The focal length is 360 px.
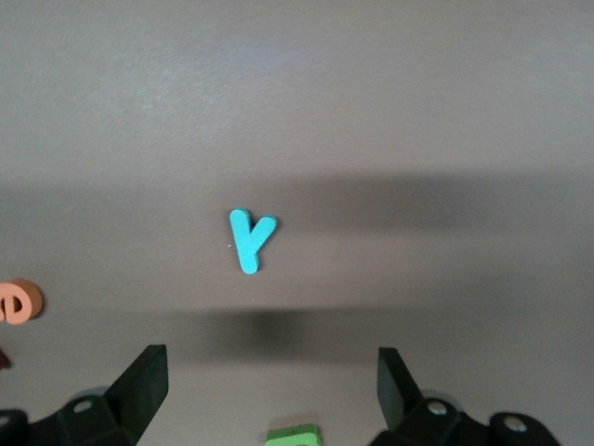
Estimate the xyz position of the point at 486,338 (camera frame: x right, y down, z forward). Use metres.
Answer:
(0.105, 0.064, 0.200)

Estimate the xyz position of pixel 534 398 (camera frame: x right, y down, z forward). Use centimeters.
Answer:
(13.6, 10.1, 20.7)

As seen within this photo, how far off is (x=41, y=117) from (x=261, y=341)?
0.17 m

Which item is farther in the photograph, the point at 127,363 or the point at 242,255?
the point at 127,363

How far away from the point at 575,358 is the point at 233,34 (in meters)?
0.25

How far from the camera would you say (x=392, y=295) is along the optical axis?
0.20 metres

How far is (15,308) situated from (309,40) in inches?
8.44

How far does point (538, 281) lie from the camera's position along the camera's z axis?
19.1 cm

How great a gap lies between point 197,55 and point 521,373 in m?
0.24

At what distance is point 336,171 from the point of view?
184 millimetres

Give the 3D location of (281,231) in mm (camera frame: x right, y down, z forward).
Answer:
(-9, 4, 192)

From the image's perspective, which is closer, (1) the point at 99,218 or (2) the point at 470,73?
(2) the point at 470,73

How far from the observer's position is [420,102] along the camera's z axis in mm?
175

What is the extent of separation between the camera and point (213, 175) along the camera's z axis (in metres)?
0.19

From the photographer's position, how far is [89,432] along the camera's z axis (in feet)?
0.31

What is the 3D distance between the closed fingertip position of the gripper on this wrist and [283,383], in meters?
0.06

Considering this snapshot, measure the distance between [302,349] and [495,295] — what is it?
11.1 centimetres

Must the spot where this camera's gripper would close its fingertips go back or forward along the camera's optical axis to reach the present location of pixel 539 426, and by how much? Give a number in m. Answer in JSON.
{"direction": "back", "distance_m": 0.068}

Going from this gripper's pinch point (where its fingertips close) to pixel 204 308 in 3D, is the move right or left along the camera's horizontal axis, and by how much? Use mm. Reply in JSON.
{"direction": "left", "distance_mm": 43}

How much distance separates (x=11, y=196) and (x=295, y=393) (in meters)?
0.19

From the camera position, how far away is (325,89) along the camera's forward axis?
6.90 inches

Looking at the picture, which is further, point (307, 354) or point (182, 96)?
point (307, 354)

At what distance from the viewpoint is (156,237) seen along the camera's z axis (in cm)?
19.6

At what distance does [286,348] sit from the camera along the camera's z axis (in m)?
0.21

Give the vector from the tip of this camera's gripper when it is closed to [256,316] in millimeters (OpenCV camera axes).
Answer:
(-13, -8, 39)
